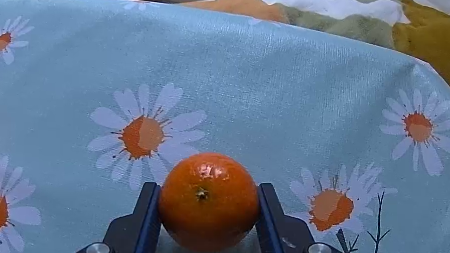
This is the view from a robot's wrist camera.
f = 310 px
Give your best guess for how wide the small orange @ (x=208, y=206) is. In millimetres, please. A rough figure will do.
35 mm
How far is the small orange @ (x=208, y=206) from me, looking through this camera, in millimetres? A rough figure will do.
97 mm
